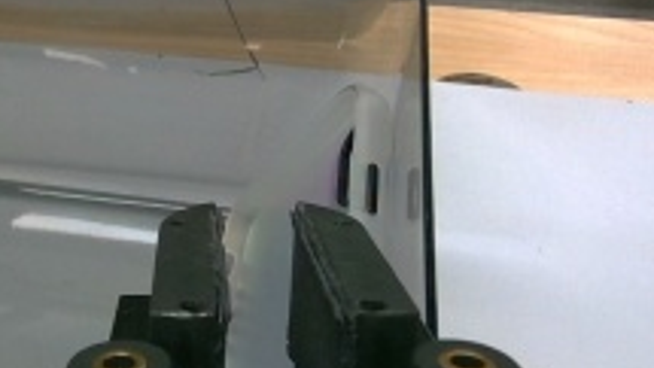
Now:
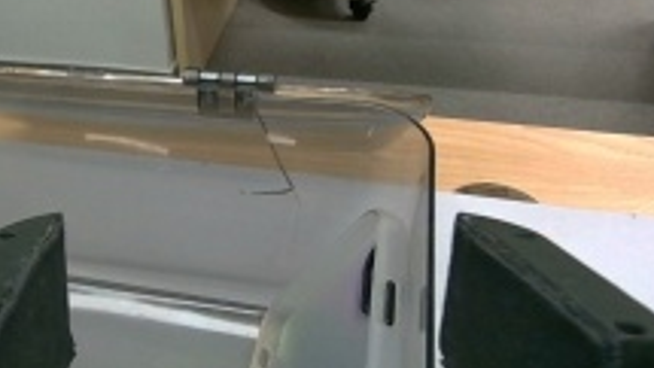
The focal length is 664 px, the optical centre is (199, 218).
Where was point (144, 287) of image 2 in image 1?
[94, 191]
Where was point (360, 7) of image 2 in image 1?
out of view
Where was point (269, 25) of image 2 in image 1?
out of view
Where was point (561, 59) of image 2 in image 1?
out of view
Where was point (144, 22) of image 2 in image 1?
out of view
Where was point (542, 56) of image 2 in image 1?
out of view
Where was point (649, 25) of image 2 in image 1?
out of view
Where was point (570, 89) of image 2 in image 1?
out of view
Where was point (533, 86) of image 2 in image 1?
out of view
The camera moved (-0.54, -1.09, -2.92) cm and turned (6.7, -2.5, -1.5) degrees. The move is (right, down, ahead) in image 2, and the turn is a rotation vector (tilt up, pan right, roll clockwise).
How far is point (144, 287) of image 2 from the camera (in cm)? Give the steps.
In image 1: (94, 191)
Lens distortion: small
Corrected for the turn = (94, 191) rotated by (-6.7, 2.5, 1.5) degrees = (123, 266)
Parallax in x = 123 - 144 = -21 px
Pixels from centre = 123 - 199 = -76 px
Depth = (focal length * move right - pixels from centre * move ahead) / parallax = (664 * (-0.54) - (-76) * (-2.92)) / (-21) = (-358.56 - 221.92) / (-21) = -580.48 / (-21) = 27.6 cm
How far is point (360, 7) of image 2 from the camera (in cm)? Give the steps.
In image 1: out of view, so can't triangulate
Depth by eye: about 175.3 cm
